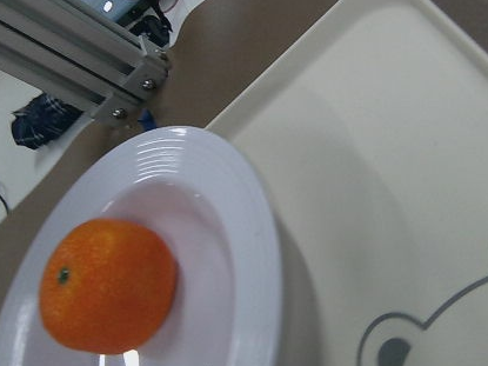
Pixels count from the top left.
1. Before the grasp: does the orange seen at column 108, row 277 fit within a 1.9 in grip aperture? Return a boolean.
false
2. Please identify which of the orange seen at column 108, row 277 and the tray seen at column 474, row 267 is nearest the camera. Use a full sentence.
Of the orange seen at column 108, row 277 and the tray seen at column 474, row 267, the camera is closer to the tray.
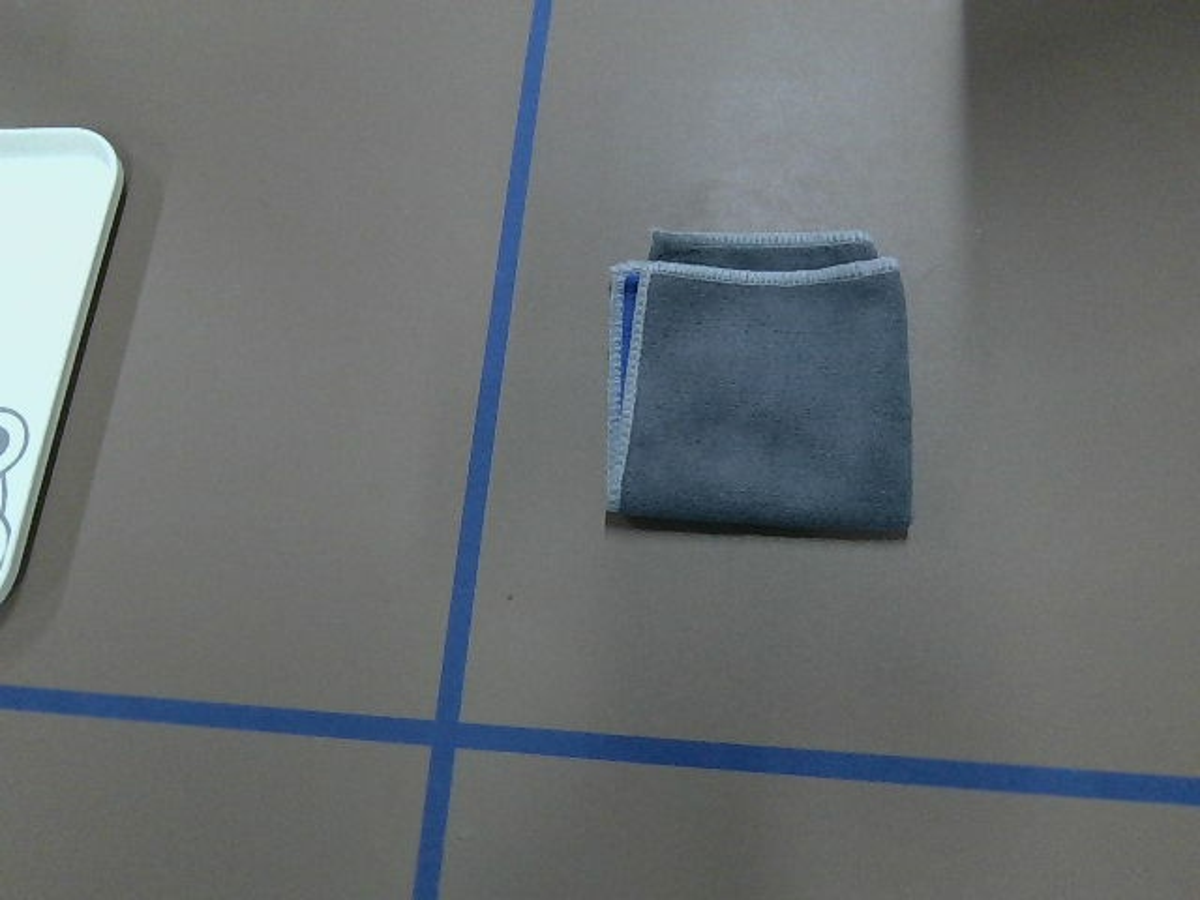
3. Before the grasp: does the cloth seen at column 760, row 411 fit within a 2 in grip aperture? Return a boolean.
false
